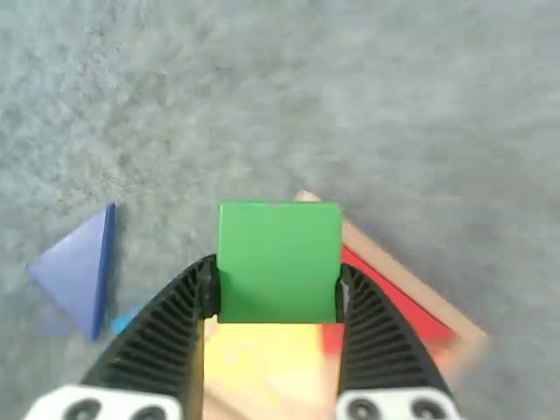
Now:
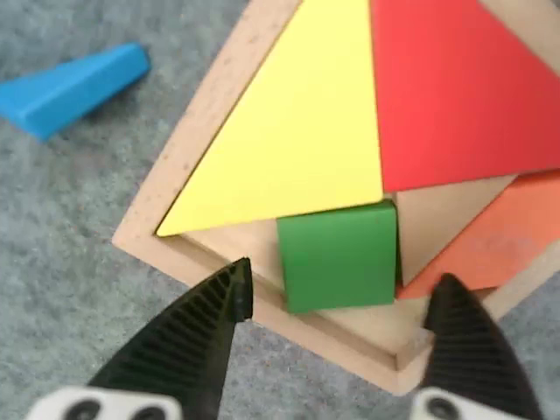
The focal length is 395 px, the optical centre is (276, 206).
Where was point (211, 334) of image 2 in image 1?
on the gripper
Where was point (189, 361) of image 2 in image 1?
on the gripper
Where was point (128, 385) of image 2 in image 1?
on the gripper
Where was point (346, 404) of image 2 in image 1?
out of view
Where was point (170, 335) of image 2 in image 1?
on the gripper
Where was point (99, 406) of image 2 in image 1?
on the gripper
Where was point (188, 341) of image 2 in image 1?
on the gripper
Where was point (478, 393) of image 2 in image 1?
on the gripper
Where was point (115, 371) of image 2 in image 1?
on the gripper
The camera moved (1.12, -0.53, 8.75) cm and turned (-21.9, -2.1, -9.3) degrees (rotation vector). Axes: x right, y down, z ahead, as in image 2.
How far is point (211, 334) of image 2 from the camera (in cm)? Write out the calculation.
In image 1: it moves with the camera, so can't triangulate
Depth ≈ 9.4 cm
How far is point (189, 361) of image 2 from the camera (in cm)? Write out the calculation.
In image 1: it moves with the camera, so can't triangulate
Depth ≈ 8.7 cm
